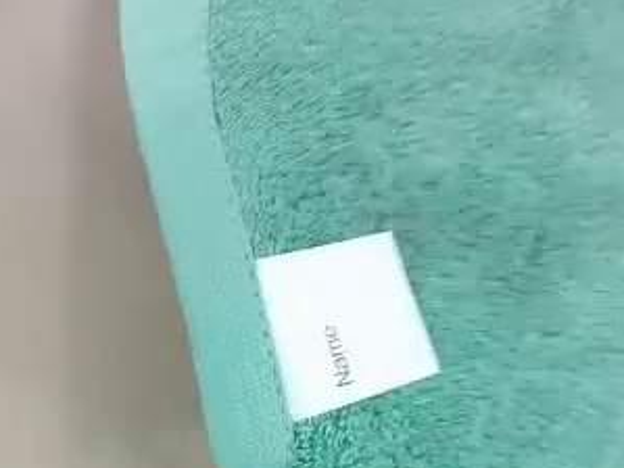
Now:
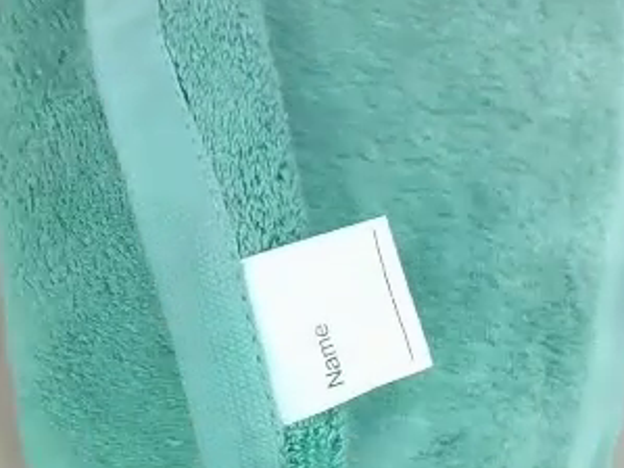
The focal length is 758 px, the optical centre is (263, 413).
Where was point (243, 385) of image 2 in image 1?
moved
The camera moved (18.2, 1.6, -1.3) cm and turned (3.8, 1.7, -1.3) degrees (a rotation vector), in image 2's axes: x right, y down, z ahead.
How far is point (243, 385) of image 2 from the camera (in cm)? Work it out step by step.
Match in image 1: it moved, so can't triangulate
Estimated depth ≈ 14.7 cm
